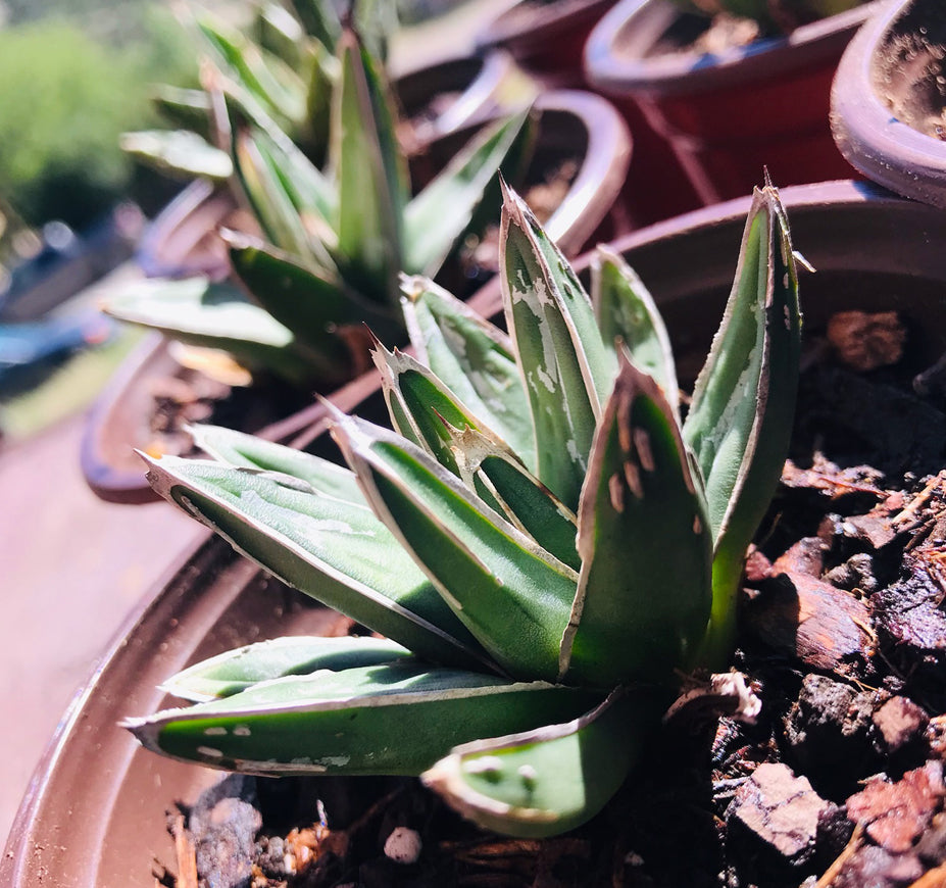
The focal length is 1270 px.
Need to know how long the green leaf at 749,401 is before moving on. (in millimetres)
Around 76 millimeters, longest side.
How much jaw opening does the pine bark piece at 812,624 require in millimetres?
Somewhere near 14 millimeters.
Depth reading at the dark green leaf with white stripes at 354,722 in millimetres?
I'd estimate 191 millimeters.
